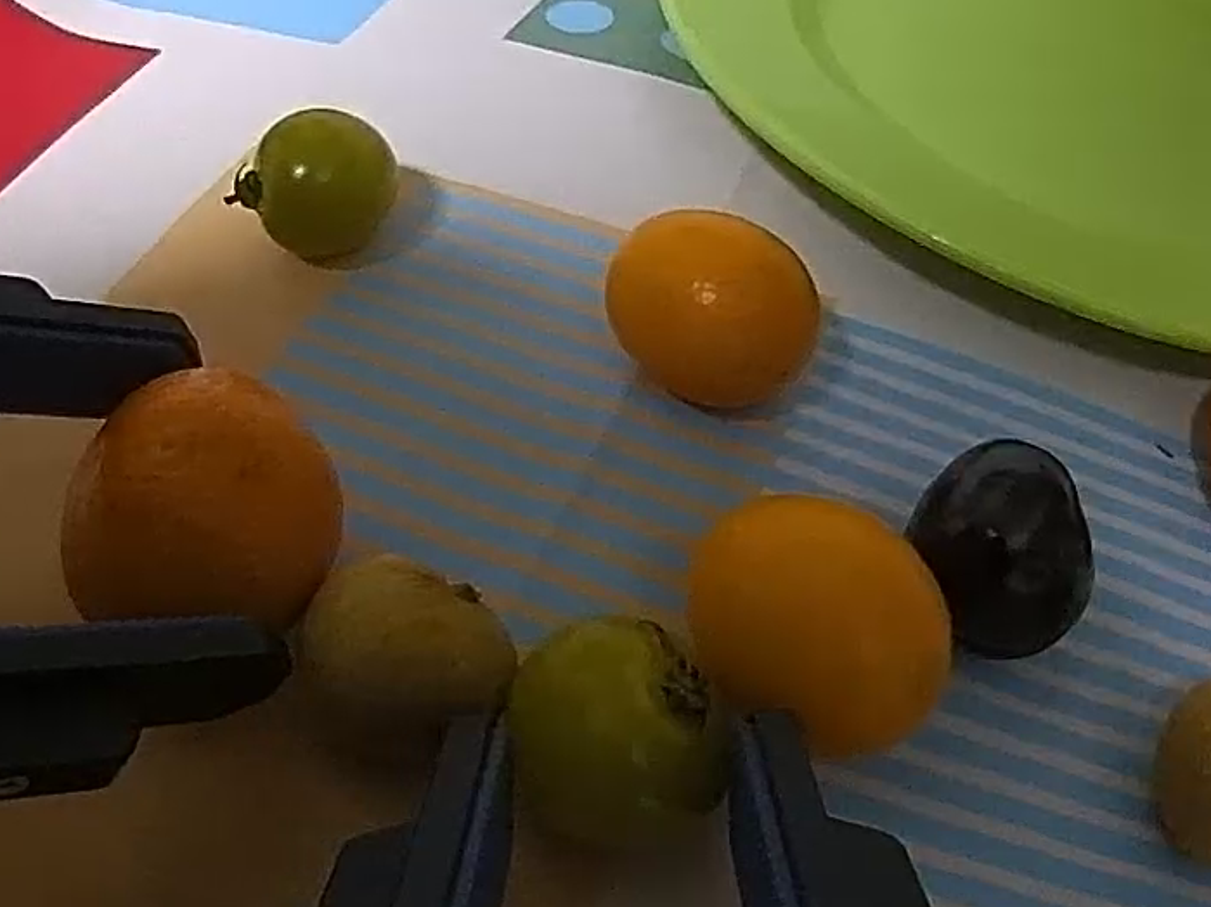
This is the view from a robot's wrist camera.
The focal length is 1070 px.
gripper opening for the yellowish fruit at (407,653) (centimeters):
2.6
larger camera distance the green plate at (1057,99) or the green fruit at (619,731):
green plate
d(the green fruit at (619,731), the yellowish fruit at (407,653)) (centimeters):
2.7
